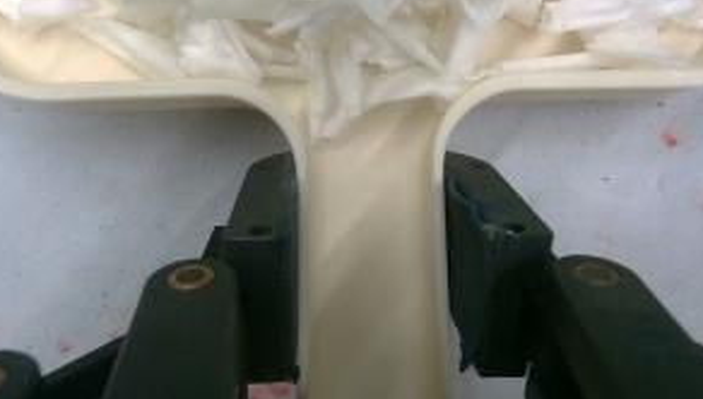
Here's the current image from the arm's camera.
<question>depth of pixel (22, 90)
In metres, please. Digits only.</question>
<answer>0.085</answer>
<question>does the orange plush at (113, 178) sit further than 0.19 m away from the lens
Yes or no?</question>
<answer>Can't see any orange plush</answer>
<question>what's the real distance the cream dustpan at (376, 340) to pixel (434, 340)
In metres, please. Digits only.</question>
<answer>0.011</answer>
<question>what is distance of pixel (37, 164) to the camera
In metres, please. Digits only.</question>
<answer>0.114</answer>
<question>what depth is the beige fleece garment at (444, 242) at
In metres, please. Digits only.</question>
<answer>No beige fleece garment in view</answer>
